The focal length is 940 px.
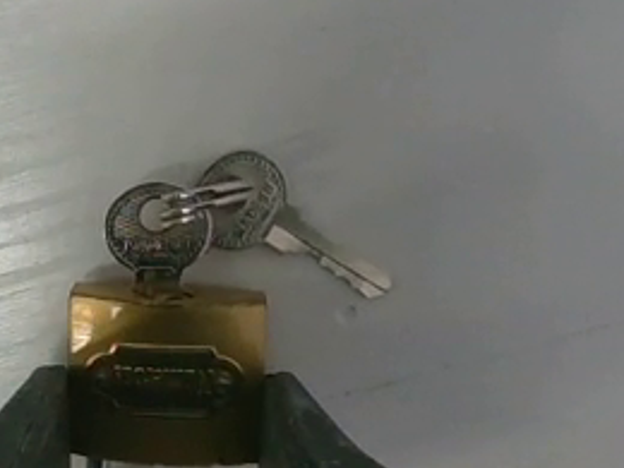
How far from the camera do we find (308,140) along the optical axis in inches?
5.68

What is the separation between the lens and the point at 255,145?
0.14 meters

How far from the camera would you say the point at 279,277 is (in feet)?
0.48

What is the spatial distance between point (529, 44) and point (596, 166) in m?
0.02

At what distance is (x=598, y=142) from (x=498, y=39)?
22mm

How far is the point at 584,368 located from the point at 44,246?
3.46 inches

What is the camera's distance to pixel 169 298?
13.8cm

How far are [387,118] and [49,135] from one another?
0.167 ft

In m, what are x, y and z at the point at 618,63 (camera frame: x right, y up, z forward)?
(0.045, 0.025, 0.148)

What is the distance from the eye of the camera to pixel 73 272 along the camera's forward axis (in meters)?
0.14

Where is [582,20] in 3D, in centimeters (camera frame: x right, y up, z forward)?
(3.9, 3.1, 14.6)

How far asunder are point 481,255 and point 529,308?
1.2 cm

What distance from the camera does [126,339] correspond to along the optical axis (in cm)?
13.6

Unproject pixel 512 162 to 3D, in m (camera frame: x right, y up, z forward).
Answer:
(0.030, 0.011, 0.149)

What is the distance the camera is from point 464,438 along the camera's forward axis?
0.16 m

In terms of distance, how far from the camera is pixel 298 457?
0.11 m

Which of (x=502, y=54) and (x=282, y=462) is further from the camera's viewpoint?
(x=502, y=54)

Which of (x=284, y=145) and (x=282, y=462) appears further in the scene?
(x=284, y=145)

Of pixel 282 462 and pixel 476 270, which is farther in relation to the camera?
pixel 476 270

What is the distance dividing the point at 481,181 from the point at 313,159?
2.6 centimetres

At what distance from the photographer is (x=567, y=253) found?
15.3cm
